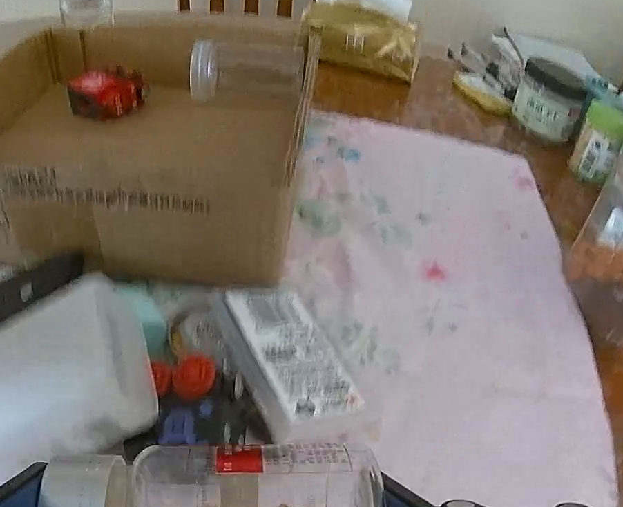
In this image, the depth of the point at [66, 448] is roughly 0.167 meters.
Between the point at [181, 356] and the point at [199, 126], the distance is 0.214 meters.
The point at [181, 356] appears at a camera distance of 0.243 meters.
